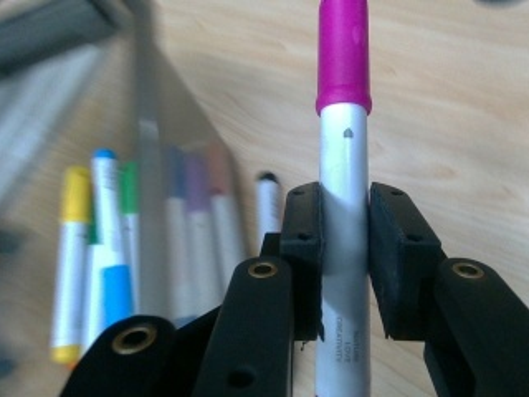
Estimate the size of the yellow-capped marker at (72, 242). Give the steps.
Physical size ≈ 13.3 cm
Endpoints: (64, 362), (78, 168)
Size in the image = sqrt((78 - 64)^2 + (362 - 168)^2) = 195 px
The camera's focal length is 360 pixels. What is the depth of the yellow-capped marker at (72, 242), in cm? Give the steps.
Depth = focal length * physical size / size in the image = 360 * 13.3 / 195 = 24.6 cm
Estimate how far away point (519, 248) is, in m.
0.20
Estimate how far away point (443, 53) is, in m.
0.26
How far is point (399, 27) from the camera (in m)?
0.28
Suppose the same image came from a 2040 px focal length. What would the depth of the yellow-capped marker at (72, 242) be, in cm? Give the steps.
Depth = focal length * physical size / size in the image = 2040 * 13.3 / 195 = 139.1 cm
